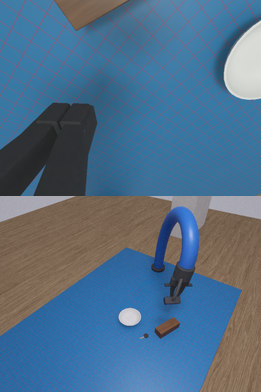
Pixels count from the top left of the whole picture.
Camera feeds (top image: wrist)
**Which is the closer of the two, the spot at pixel (229, 98) or the spot at pixel (192, 15)?**
spot at pixel (192, 15)

**Determine whether the spot at pixel (196, 94) or the spot at pixel (102, 187) is closer to the camera.**
spot at pixel (196, 94)

**Identify the one closer to the camera: the spot at pixel (226, 174) or the spot at pixel (244, 69).**
spot at pixel (244, 69)

**Along the viewing direction, how far away is the spot at pixel (236, 127)? Answer in cm. Leave out the unit.**
27.2

